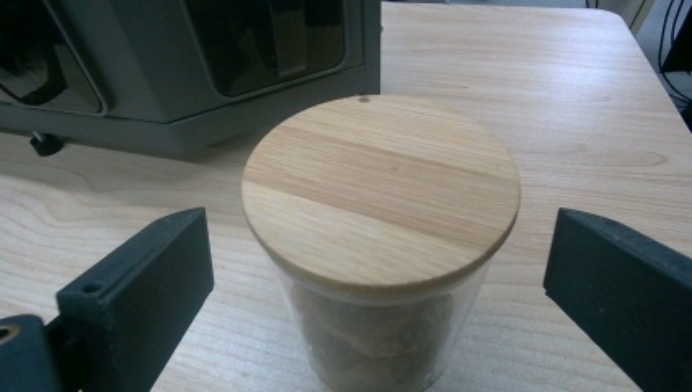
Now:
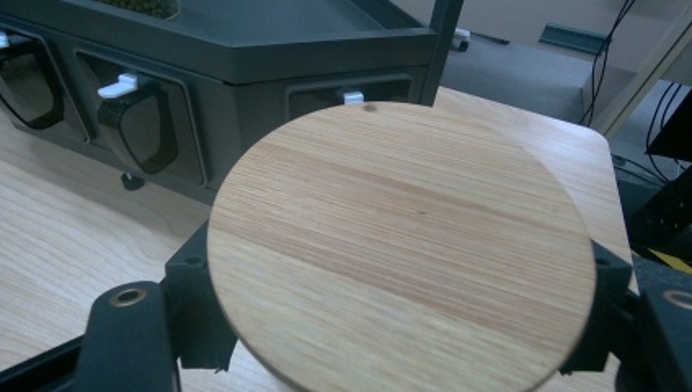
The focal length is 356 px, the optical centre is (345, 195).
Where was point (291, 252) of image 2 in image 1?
moved
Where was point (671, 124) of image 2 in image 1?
[681, 37]
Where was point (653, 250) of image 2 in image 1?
hidden
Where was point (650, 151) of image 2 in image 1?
[663, 70]
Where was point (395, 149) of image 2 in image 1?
moved
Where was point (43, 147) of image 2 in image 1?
out of view
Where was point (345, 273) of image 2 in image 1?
moved
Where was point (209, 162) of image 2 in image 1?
[100, 73]
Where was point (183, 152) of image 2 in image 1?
[64, 66]
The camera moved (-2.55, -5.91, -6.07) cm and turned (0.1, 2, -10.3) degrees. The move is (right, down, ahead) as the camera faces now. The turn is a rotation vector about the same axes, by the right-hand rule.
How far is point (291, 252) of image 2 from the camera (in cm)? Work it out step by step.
In image 1: it moved, so can't triangulate
Estimated depth ~ 7.0 cm
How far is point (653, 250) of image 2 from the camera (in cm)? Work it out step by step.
In image 1: hidden, so can't triangulate
Estimated depth ~ 114.9 cm
